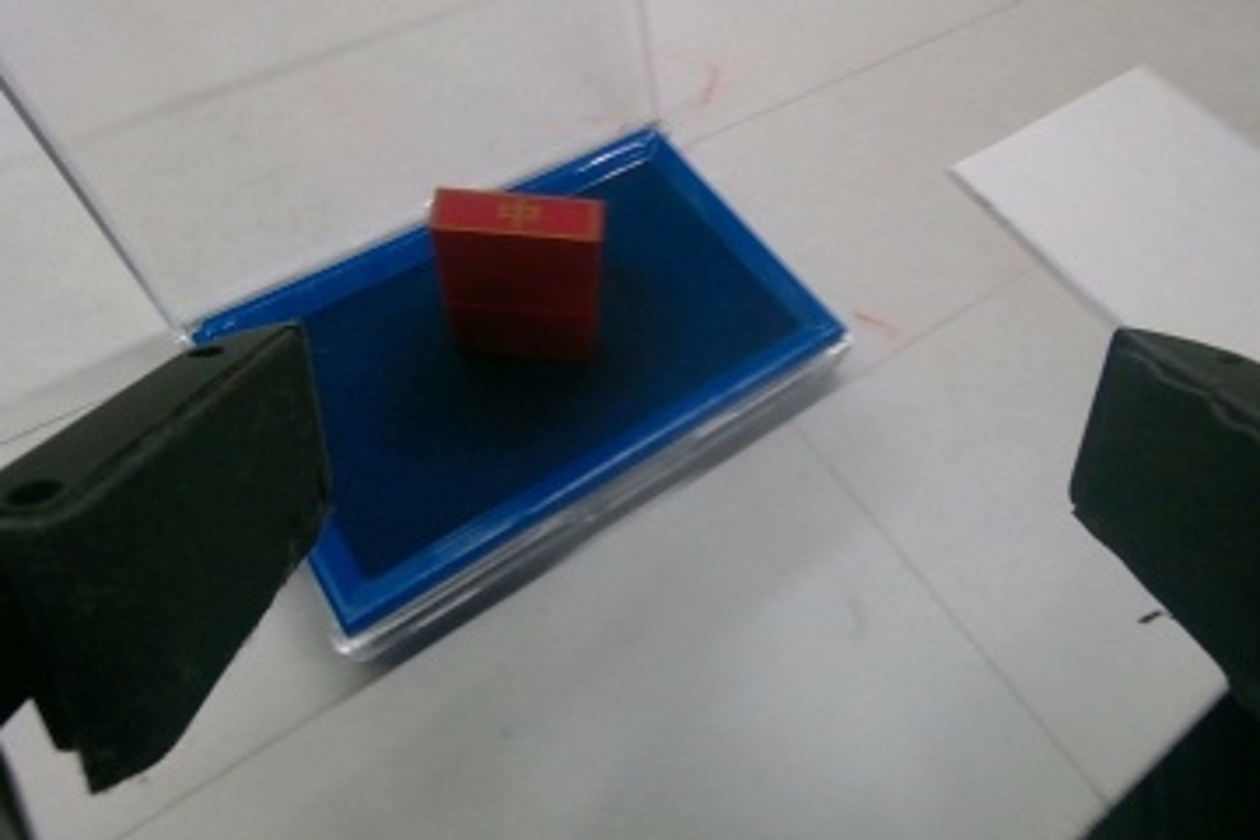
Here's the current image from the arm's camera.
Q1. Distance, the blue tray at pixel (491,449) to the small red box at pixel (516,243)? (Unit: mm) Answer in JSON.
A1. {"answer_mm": 46}

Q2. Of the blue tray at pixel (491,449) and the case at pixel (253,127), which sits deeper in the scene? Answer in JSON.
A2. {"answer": "case"}

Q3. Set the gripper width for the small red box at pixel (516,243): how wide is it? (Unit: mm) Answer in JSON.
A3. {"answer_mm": 32}

